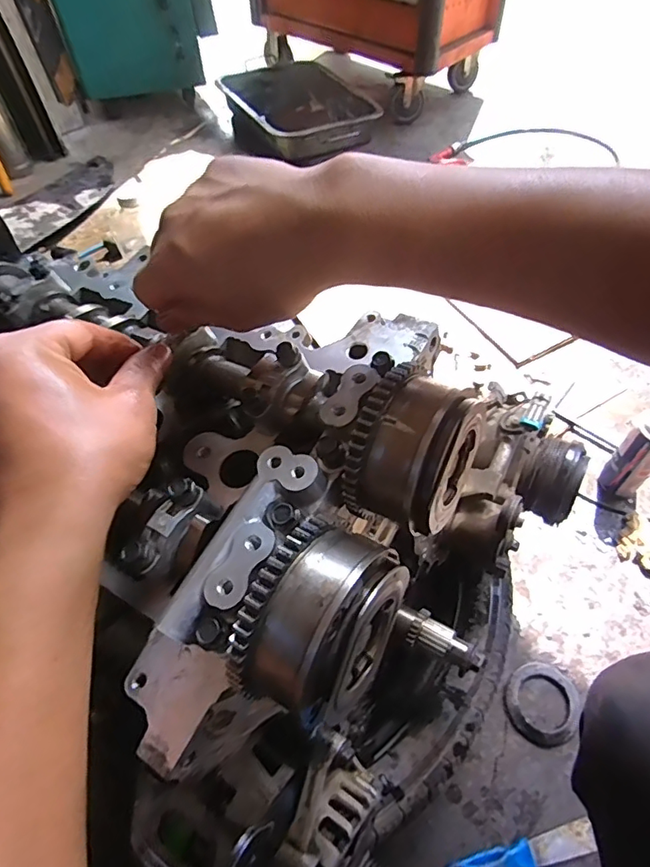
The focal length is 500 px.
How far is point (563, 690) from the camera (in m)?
0.664
